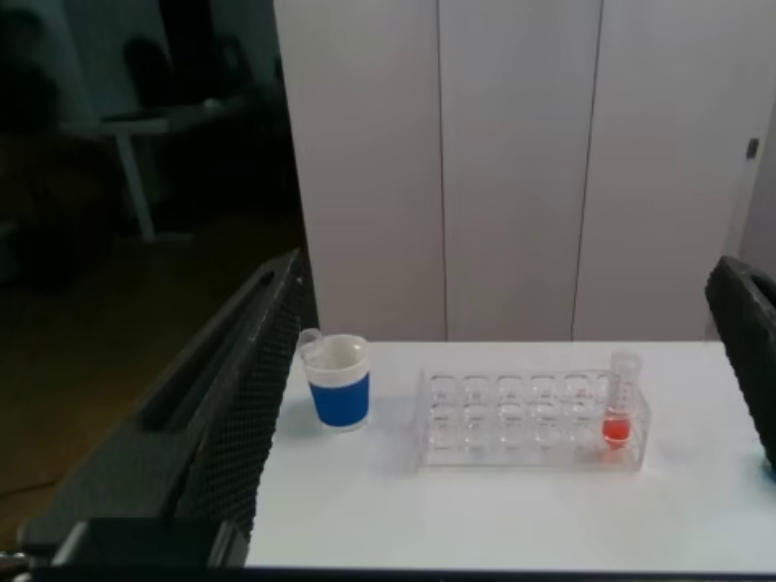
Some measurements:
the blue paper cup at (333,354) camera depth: 610 millimetres
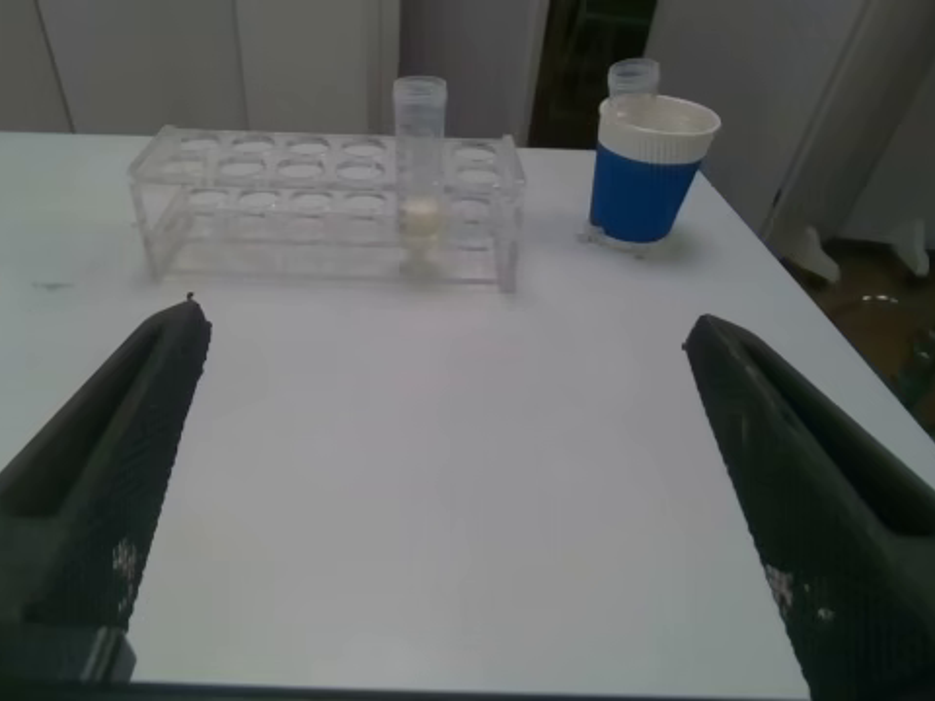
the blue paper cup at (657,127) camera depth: 430 millimetres
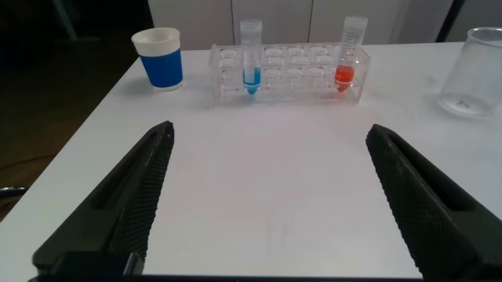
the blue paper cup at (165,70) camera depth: 430 millimetres
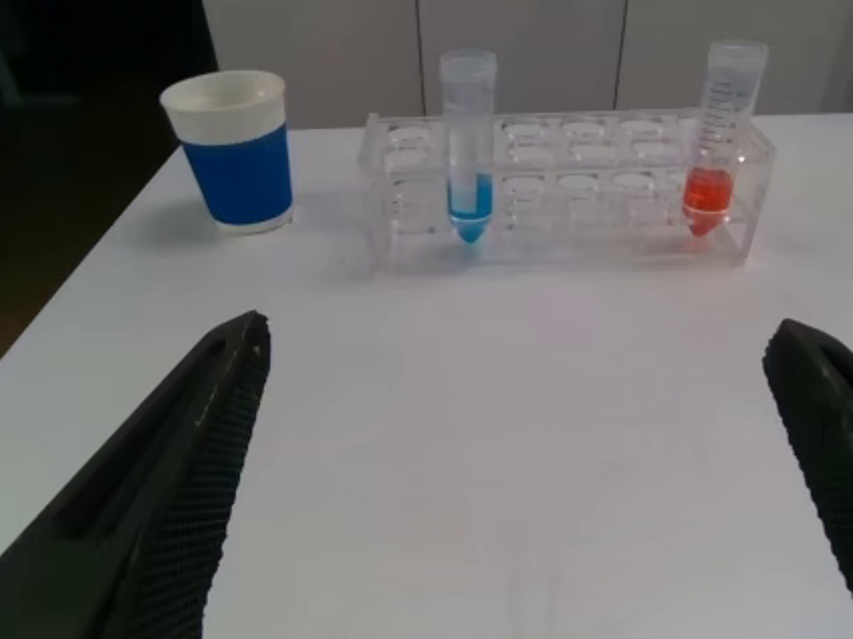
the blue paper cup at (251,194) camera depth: 438 millimetres
